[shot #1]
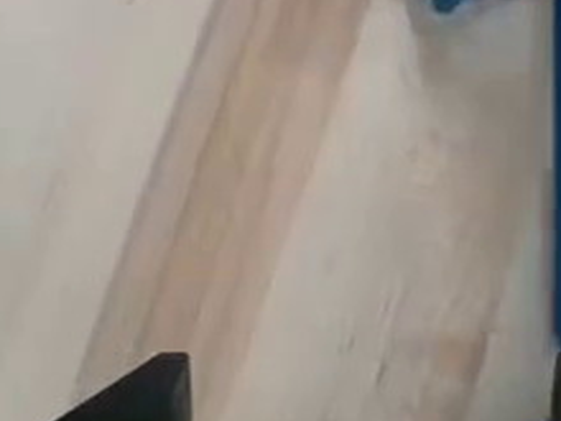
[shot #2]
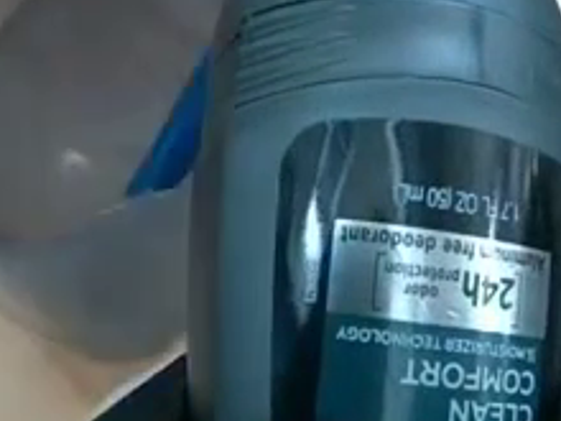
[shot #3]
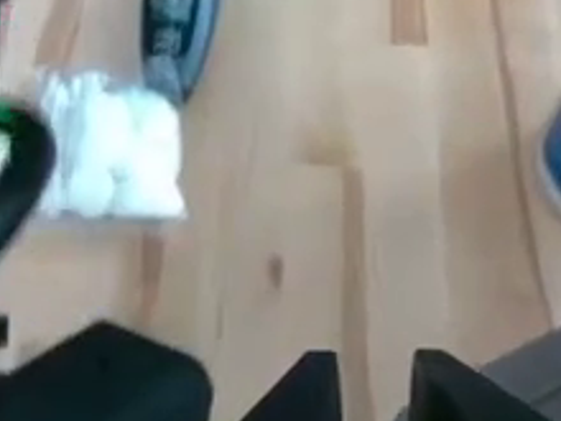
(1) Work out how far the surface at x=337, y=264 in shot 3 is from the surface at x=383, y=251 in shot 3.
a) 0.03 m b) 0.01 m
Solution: a) 0.03 m
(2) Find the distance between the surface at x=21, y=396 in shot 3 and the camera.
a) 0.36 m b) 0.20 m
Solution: b) 0.20 m
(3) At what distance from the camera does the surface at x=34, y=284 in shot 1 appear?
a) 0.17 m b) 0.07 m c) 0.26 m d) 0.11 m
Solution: a) 0.17 m
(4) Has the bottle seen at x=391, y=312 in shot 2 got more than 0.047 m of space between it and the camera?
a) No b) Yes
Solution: b) Yes
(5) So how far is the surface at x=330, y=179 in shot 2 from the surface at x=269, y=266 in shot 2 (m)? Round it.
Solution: 0.01 m.
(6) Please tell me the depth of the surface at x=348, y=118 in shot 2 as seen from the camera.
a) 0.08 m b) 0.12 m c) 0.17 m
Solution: a) 0.08 m
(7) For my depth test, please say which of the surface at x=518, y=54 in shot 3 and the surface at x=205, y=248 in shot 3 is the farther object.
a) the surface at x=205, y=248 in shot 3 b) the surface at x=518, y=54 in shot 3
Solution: b) the surface at x=518, y=54 in shot 3
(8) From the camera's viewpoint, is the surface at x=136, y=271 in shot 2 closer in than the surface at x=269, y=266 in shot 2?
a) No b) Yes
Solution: a) No
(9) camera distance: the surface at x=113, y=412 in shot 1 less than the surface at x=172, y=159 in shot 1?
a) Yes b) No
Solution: a) Yes
